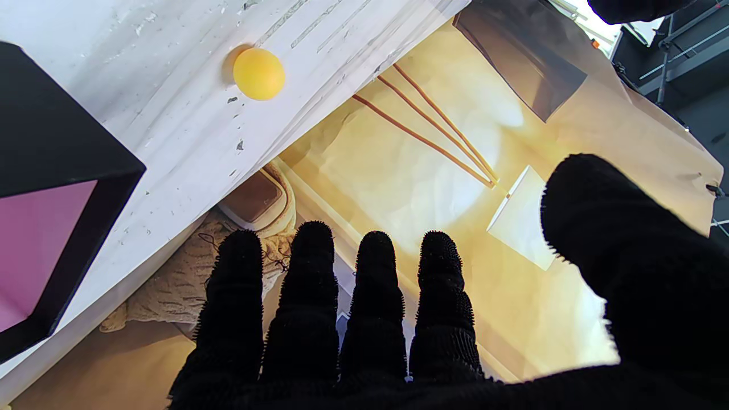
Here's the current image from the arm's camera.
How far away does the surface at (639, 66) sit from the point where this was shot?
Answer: 486.4 cm
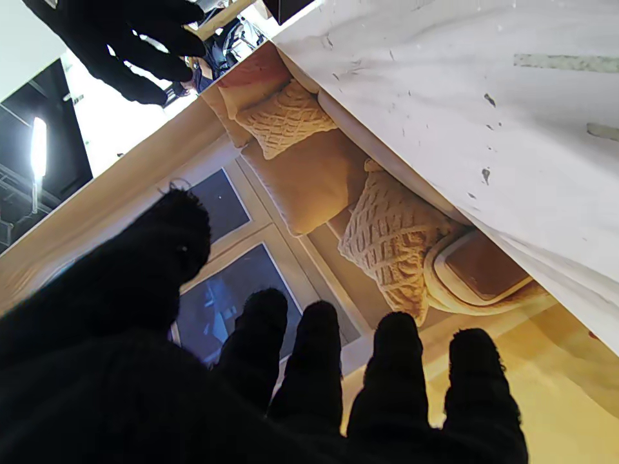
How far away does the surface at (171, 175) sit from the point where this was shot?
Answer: 89.2 cm
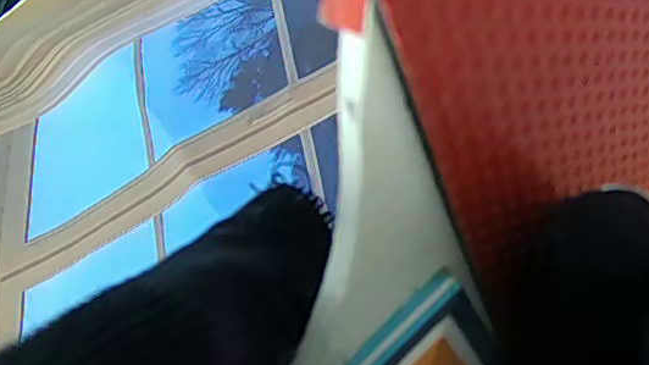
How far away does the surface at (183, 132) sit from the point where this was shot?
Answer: 85.4 cm
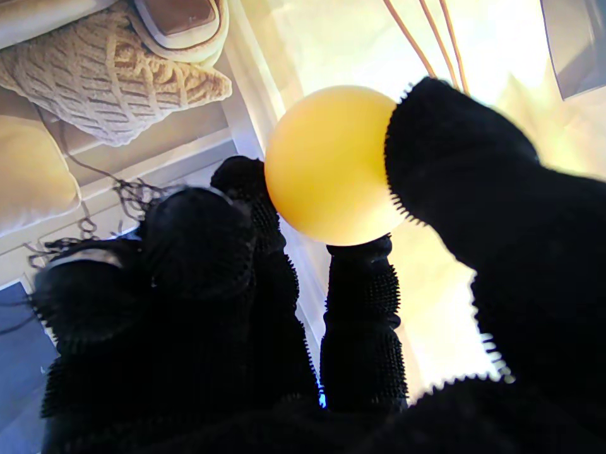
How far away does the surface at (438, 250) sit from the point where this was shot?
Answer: 62.4 cm
